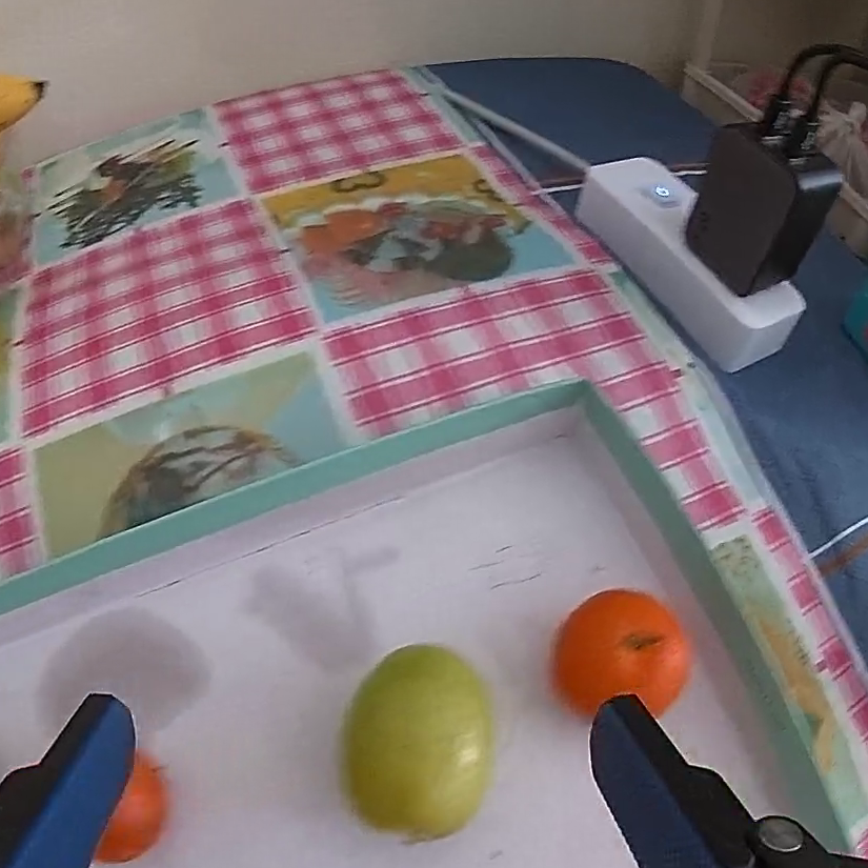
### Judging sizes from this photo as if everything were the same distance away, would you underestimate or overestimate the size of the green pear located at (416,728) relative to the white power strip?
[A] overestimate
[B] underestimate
A

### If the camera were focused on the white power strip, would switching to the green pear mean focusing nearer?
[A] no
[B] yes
B

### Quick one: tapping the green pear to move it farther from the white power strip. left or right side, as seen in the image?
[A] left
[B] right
B

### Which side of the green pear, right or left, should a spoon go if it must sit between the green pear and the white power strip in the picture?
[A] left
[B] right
B

